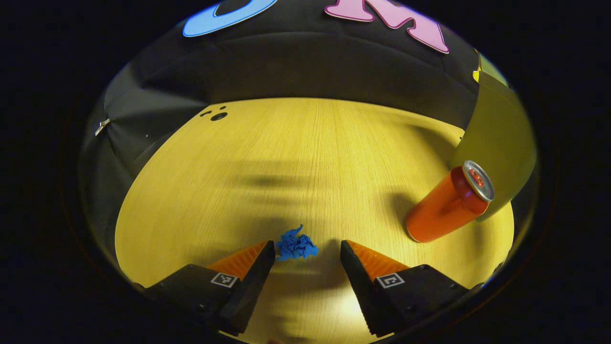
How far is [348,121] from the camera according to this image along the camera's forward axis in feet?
1.079

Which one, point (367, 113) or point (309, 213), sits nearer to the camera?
point (309, 213)

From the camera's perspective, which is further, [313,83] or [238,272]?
[313,83]

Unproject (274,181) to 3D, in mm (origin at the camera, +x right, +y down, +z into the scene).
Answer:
(-42, 9, 204)

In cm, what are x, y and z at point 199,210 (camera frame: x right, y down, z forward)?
(-14.2, 5.3, 16.3)

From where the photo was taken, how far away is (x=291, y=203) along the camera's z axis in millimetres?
181

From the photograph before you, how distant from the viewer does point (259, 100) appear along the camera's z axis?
1.372 feet

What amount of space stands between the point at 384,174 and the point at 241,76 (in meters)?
0.458

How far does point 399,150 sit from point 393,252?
0.743ft

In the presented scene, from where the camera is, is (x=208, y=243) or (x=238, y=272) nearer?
(x=238, y=272)

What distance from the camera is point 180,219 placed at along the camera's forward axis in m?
0.150

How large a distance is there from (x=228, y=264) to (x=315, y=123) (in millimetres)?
315

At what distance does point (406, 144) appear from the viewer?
0.283 meters

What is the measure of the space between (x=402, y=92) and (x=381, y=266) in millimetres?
495

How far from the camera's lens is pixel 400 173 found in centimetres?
22.2

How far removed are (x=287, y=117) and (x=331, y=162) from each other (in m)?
0.184

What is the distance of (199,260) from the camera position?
0.392 ft

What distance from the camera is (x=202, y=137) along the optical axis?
284 millimetres

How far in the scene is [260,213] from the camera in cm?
17.0

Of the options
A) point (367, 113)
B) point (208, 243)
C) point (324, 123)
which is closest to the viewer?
point (208, 243)

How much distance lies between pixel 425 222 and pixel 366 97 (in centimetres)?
41.9

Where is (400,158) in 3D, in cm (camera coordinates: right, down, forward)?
(17.9, -3.6, 24.8)

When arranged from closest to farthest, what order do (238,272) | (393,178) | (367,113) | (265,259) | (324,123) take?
(238,272) → (265,259) → (393,178) → (324,123) → (367,113)
